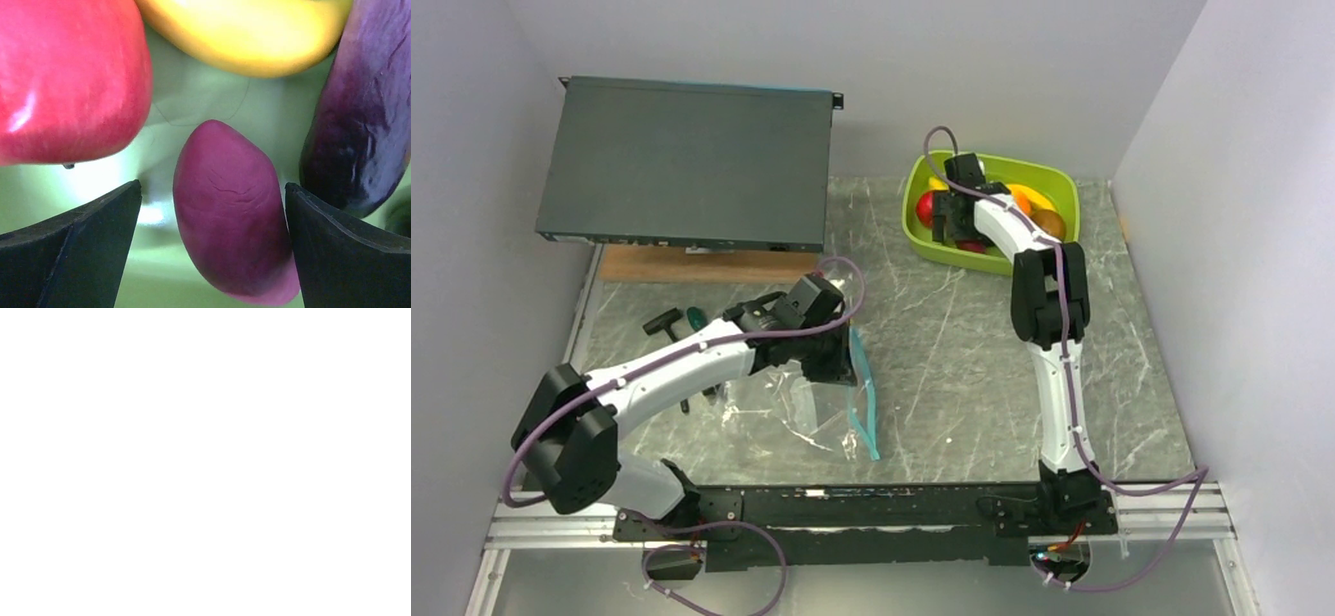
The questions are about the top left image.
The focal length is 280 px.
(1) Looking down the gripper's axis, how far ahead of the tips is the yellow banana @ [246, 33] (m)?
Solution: Around 0.019 metres to go.
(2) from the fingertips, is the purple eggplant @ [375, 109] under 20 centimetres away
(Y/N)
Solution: Y
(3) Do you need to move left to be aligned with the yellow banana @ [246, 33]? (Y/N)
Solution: N
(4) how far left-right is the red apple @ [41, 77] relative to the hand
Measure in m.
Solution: Best guess: 0.043 metres left.
